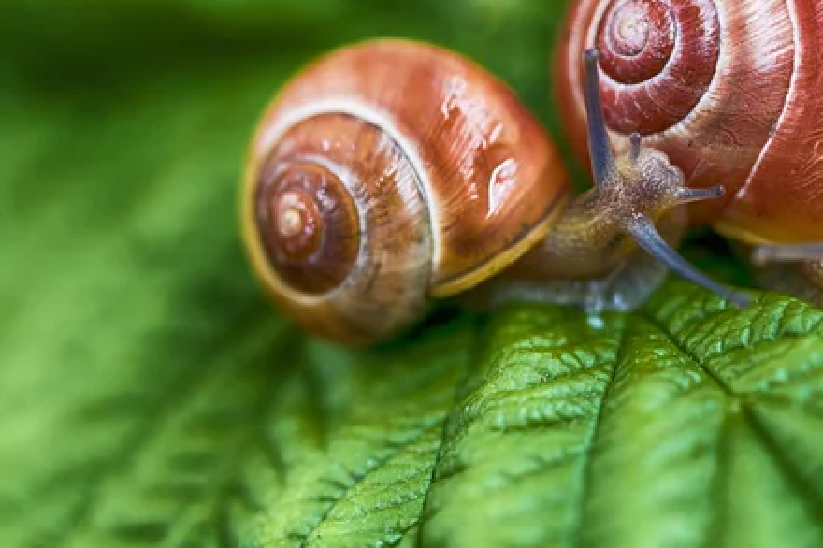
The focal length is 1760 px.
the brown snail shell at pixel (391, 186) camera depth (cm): 9
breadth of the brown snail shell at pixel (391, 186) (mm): 17
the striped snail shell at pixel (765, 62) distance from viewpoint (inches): 4
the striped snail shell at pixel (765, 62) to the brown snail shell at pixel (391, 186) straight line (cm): 2
